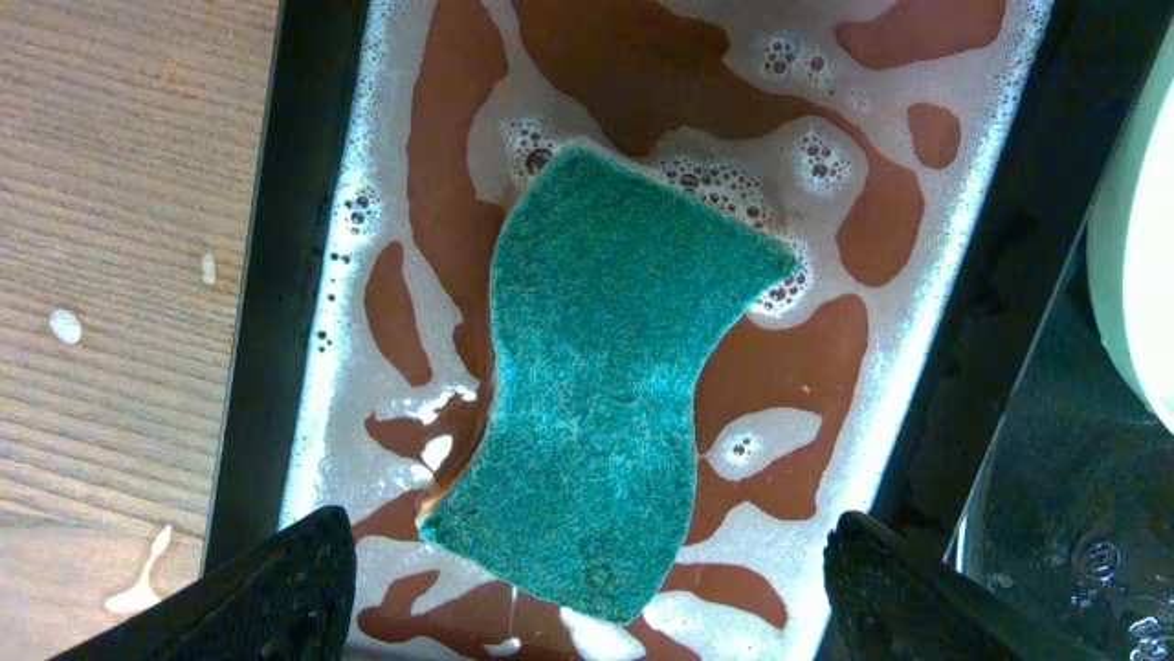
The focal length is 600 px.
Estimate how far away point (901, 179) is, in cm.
16.8
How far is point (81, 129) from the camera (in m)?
0.169
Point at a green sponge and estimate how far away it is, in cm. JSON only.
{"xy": [615, 384], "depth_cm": 15.7}
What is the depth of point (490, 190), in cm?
16.7
